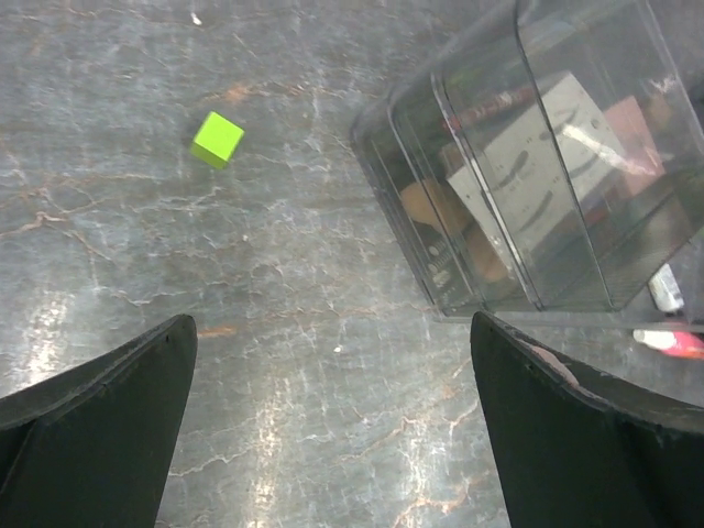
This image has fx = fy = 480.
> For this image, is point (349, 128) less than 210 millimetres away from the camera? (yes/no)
no
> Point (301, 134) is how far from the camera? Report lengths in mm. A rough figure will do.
roughly 358 millimetres
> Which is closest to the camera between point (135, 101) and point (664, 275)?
point (135, 101)
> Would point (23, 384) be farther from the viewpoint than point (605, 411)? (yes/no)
yes
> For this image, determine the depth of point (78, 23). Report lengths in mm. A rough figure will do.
roughly 296 millimetres
